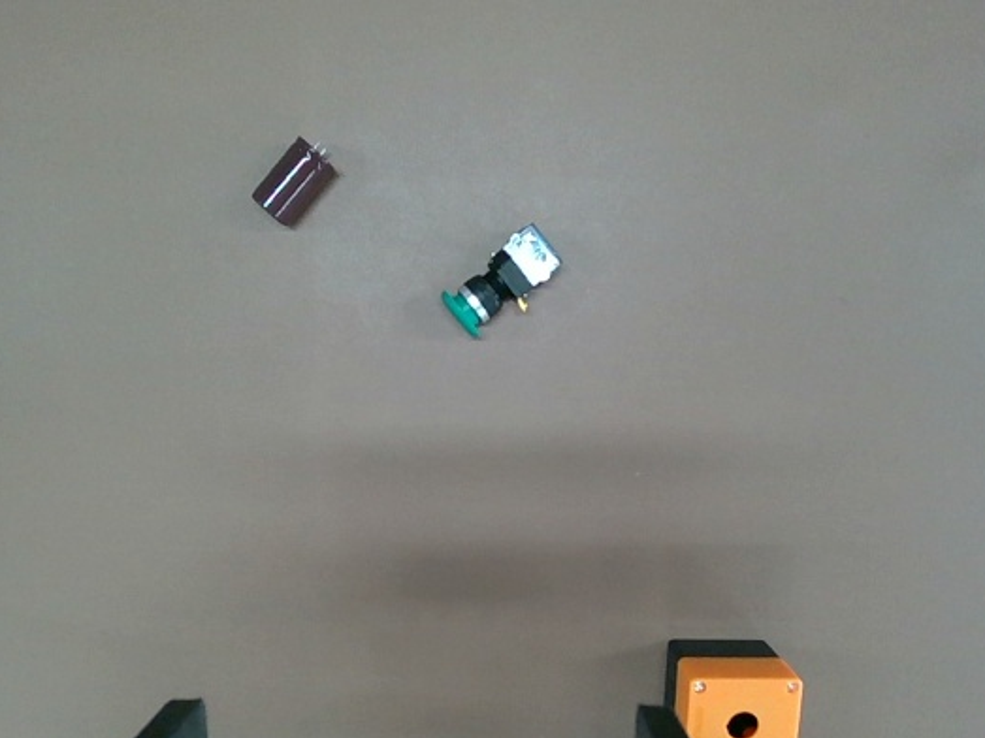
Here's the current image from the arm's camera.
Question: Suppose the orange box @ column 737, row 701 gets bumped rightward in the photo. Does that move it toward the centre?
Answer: No

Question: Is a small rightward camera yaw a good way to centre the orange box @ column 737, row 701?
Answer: Yes

